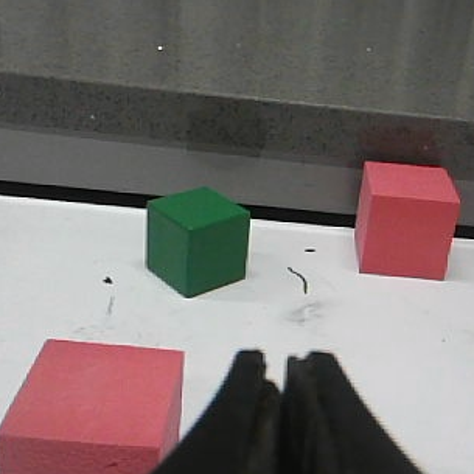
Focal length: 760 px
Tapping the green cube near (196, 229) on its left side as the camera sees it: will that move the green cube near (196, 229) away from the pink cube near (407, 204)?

No.

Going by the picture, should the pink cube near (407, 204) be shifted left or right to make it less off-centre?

Left.

